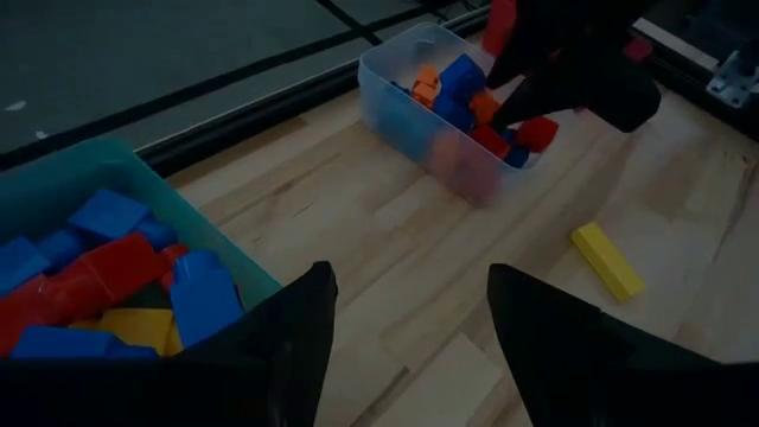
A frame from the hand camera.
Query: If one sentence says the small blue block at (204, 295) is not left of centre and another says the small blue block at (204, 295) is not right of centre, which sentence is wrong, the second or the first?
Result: The first.
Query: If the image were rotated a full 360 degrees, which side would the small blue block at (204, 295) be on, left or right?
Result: Left.
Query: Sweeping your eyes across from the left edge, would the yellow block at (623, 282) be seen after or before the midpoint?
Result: After.
